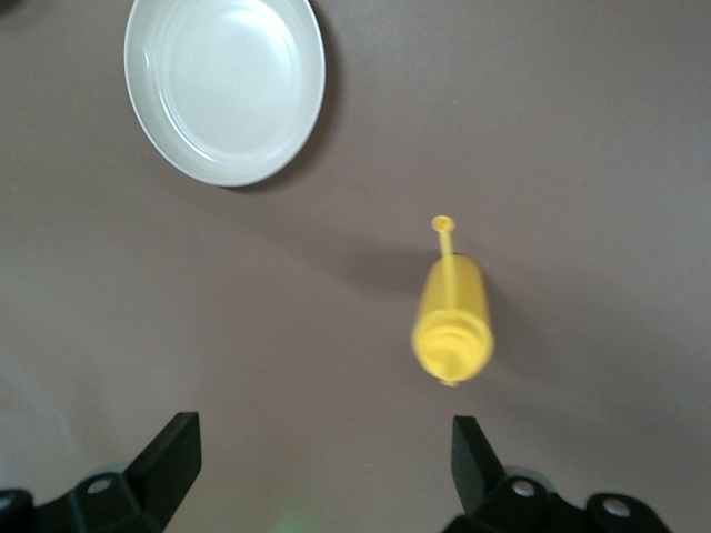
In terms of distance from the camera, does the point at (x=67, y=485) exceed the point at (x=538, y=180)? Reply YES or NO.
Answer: YES
